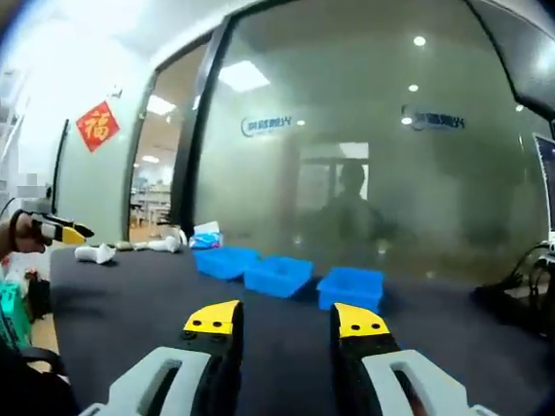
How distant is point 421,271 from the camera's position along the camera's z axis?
0.509 meters

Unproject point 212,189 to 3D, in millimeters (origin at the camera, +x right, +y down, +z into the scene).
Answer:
(-303, -86, 931)

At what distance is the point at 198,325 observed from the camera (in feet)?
0.253

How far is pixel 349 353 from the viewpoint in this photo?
5.9cm

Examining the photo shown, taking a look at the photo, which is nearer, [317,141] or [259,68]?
[317,141]

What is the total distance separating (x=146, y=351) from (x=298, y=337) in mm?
213

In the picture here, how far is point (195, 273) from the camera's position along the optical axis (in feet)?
1.643

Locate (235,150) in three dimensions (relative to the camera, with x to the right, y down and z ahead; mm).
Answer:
(-188, -253, 875)

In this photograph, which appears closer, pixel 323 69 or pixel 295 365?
pixel 295 365

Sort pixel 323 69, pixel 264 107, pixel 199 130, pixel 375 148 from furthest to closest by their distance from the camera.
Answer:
1. pixel 199 130
2. pixel 264 107
3. pixel 323 69
4. pixel 375 148

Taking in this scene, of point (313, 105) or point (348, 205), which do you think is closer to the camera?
point (348, 205)

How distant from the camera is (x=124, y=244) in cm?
57.5

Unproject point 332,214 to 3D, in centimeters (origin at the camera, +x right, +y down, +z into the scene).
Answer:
(18.0, 2.3, 66.1)

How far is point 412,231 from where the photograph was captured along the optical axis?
531 millimetres

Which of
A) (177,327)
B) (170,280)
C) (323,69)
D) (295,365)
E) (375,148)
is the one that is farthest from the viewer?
(323,69)

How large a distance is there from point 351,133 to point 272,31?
792 mm

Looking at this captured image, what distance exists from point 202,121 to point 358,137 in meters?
0.804

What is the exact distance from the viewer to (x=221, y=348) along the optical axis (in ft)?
0.207

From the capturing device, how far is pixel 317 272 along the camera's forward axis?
617 mm

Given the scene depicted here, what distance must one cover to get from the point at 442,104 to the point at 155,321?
94.3 centimetres

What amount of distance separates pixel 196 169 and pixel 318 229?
0.694 metres

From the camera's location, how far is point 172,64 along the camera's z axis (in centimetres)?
139.5

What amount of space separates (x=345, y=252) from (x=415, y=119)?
0.511m
